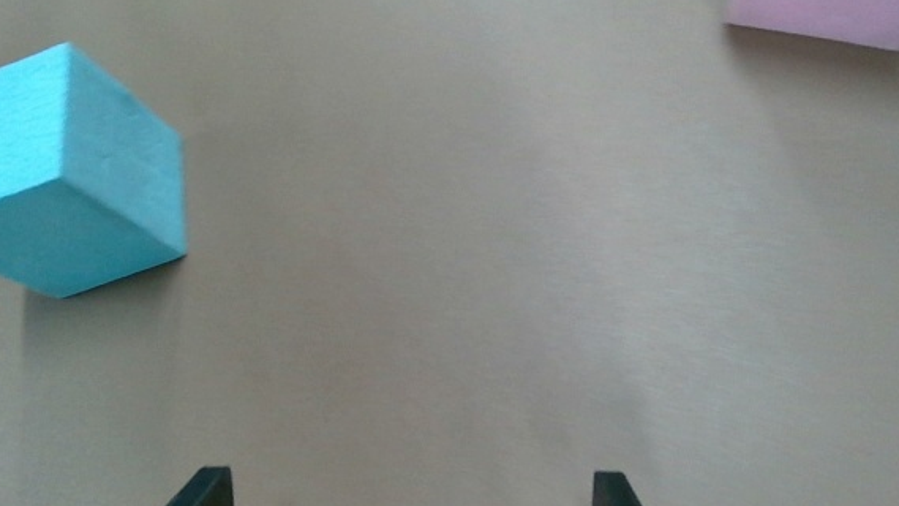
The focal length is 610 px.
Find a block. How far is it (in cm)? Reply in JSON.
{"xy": [67, 195], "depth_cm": 19.8}
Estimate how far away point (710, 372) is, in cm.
18.4
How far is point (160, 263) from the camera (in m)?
0.24
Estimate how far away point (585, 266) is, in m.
0.20
